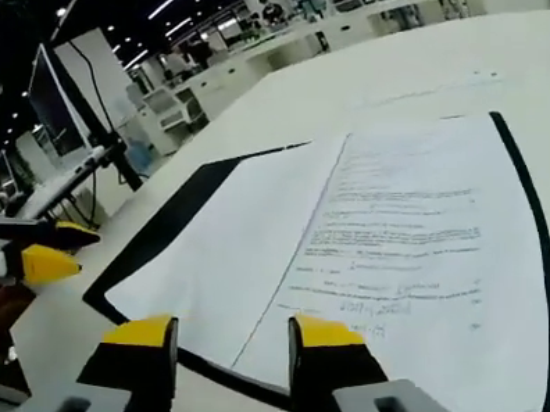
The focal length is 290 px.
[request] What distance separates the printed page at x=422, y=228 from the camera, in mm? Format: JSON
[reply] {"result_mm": 196}
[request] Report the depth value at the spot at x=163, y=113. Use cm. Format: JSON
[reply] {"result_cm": 315.5}
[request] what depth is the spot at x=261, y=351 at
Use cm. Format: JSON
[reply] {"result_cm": 17.2}
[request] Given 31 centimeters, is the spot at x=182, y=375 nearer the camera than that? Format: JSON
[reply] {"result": true}
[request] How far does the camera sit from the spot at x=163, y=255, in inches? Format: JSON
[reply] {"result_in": 12.7}
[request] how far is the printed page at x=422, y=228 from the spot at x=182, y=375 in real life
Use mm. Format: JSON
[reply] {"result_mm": 205}
